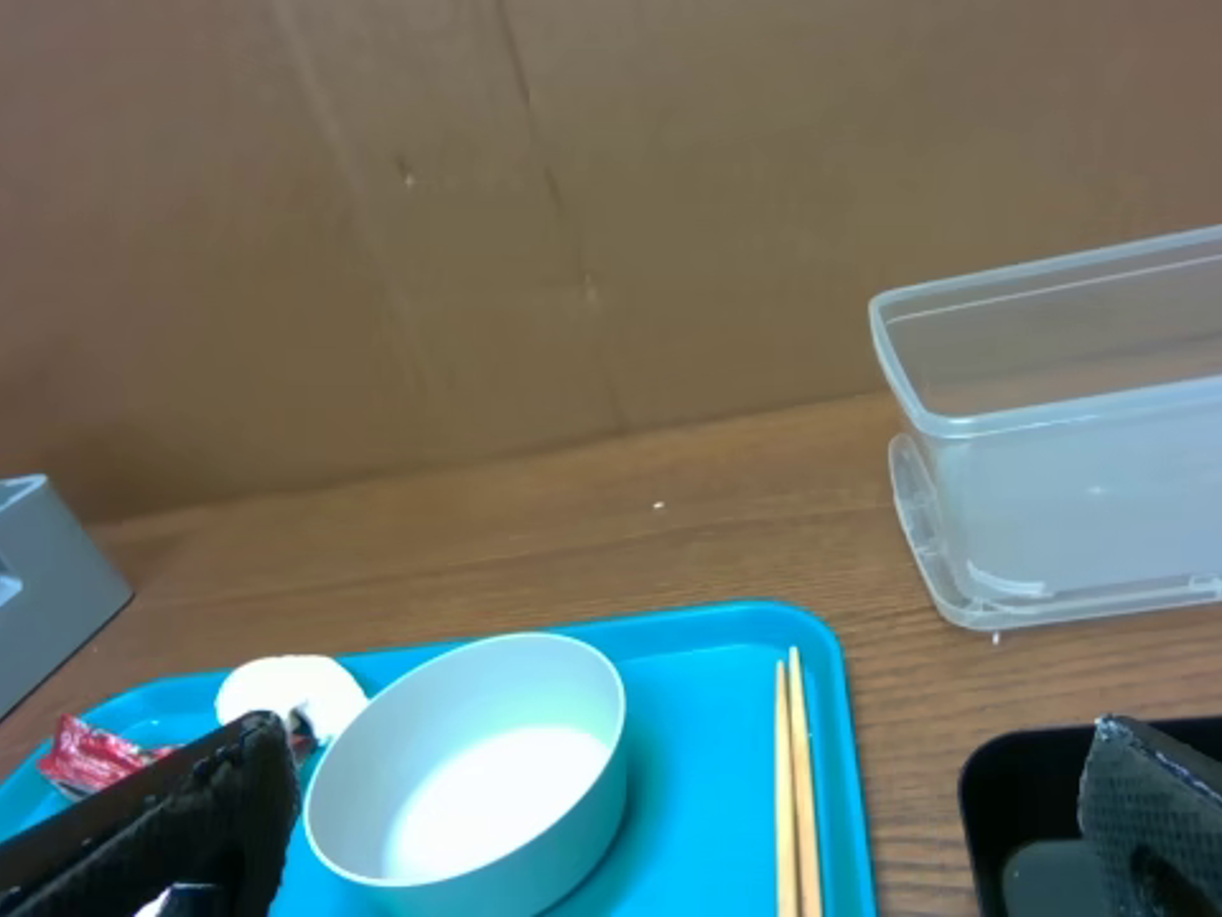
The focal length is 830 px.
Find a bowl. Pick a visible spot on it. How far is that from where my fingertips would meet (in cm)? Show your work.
Where the fingertips would meet: pixel (683, 758), depth ≈ 9.5 cm
Bowl: pixel (464, 811), depth ≈ 33.6 cm
Forward = object depth - fingertip depth = 33.6 - 9.5 = 24.1 cm
Right of the fingertips ≈ -9.0 cm
Down from the fingertips ≈ 11.0 cm
Distance = √(forward² + right² + down²) = √(24.1² + (-9.0)² + 11.0²) = 28.0 cm
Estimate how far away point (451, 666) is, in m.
0.35
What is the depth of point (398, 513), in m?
0.63
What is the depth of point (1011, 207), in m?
0.55
